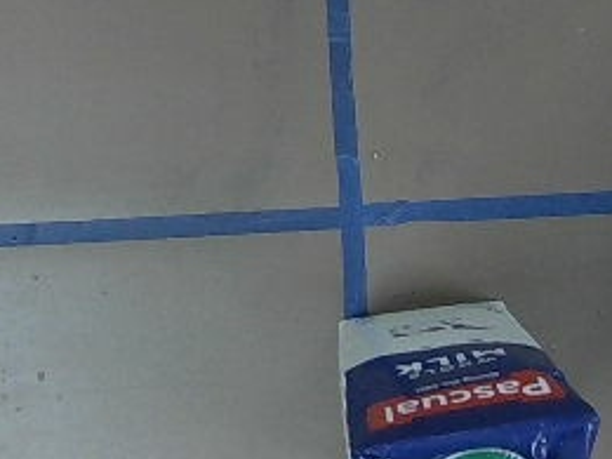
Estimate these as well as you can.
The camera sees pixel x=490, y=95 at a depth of 47.5 centimetres.
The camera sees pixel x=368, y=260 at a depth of 48.5 centimetres.
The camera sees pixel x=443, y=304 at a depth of 48.7 centimetres.
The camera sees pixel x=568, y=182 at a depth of 47.8 centimetres.
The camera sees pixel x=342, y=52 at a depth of 47.5 centimetres.
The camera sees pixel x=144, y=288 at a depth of 49.0 centimetres.
